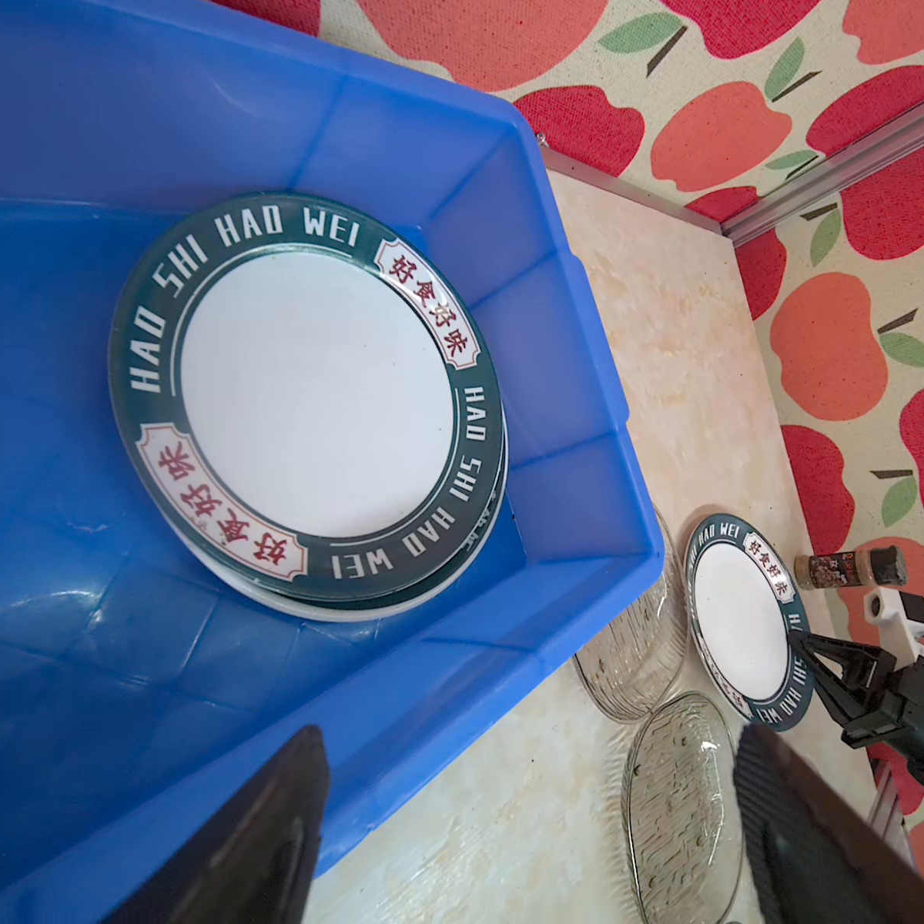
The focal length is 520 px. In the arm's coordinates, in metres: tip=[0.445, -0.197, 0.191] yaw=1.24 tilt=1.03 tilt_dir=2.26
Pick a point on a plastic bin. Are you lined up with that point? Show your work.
Plastic bin: at (50, 694)
Where the gripper would land if lowered vertically: (255, 699)
Offset right in the image ≈ -0.066 m
Offset up in the image ≈ 0.004 m
Image right, in the arm's axes = (cos(yaw), sin(yaw)) = (cos(1.24), sin(1.24)) = (0.325, 0.946)
Image up, in the arm's axes = (-sin(yaw), cos(yaw)) = (-0.946, 0.325)
Move = offset right · image right + offset up · image up = -0.066 · (0.325, 0.946) + 0.004 · (-0.946, 0.325) = (-0.025, -0.061) m
Target = tip + move = (0.445, -0.197) + (-0.025, -0.061) = (0.420, -0.258) m
Distance to move = √((-0.025)² + (-0.061)²) = 0.066 m
Lined up (within 0.02 m)? 0.066 ≥ 0.02, so no
